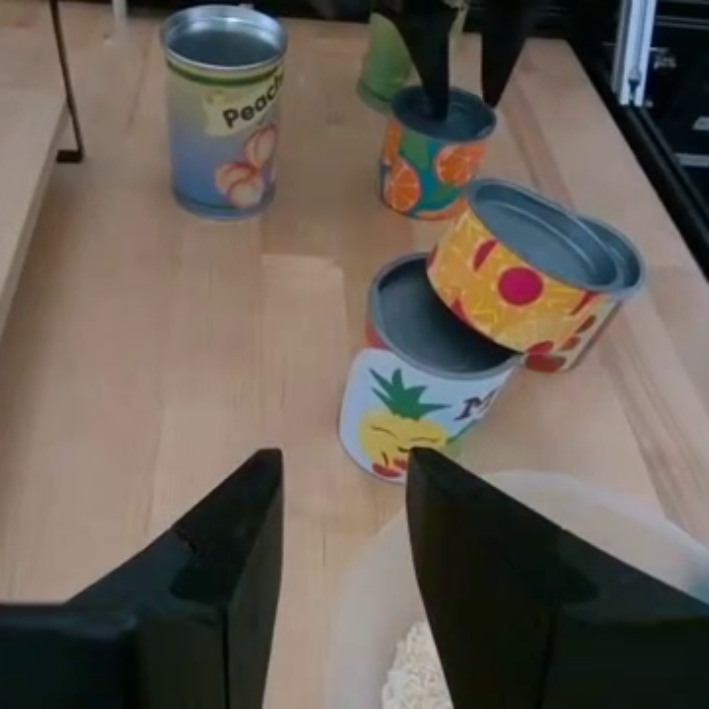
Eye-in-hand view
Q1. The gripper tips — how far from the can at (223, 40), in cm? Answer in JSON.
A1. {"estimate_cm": 30.7}

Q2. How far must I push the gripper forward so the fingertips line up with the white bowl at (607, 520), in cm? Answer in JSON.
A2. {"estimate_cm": 11.4}

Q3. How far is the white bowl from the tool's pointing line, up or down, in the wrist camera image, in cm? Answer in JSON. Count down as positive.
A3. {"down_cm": 8.7}

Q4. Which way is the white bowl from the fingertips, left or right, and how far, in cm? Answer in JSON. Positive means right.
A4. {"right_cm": 11.5}

